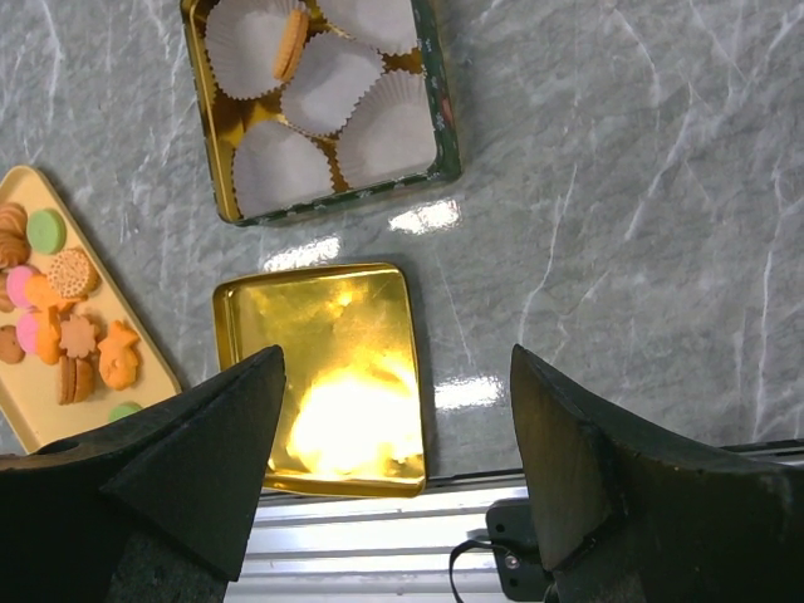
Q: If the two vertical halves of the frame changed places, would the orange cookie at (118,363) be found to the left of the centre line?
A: no
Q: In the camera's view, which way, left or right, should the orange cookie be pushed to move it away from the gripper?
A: left
